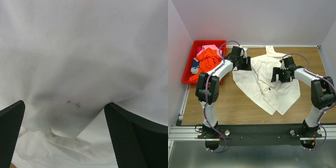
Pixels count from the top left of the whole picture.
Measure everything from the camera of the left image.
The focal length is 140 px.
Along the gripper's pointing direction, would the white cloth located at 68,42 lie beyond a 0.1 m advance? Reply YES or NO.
NO
